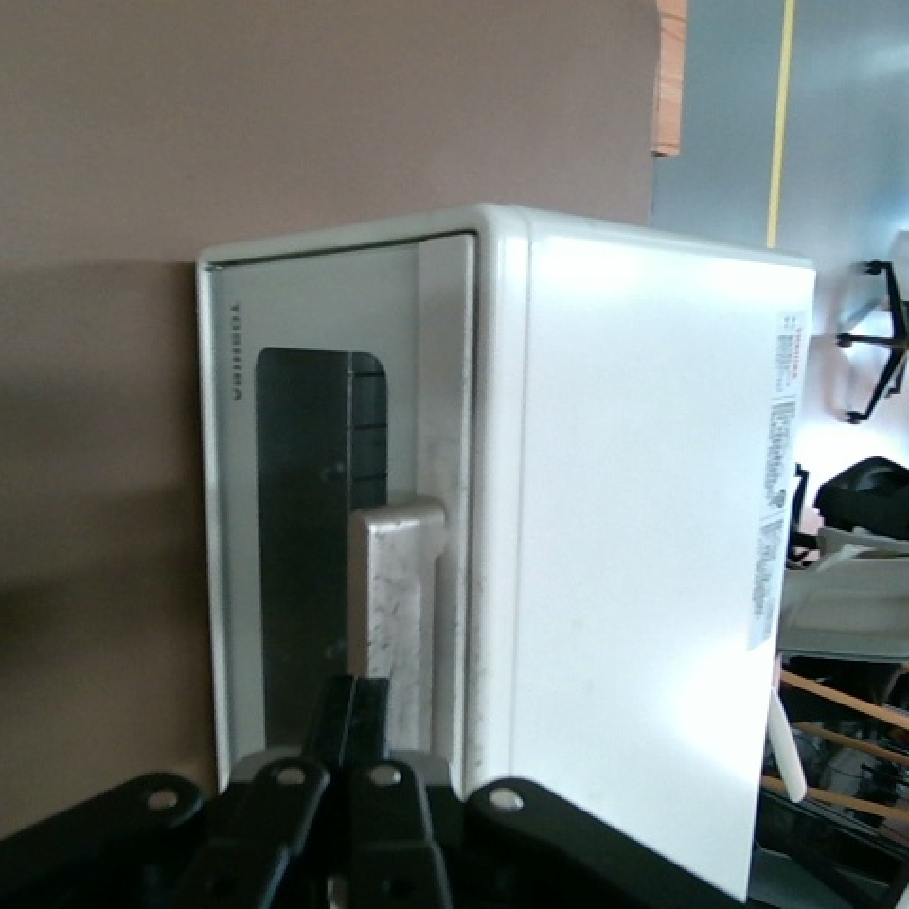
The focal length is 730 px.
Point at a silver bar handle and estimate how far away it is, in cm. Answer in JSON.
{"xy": [398, 576], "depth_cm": 20.4}
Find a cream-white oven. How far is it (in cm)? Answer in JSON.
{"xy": [633, 533], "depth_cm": 24.7}
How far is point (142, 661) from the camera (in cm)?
35.6
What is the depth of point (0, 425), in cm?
30.1
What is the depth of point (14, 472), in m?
0.307
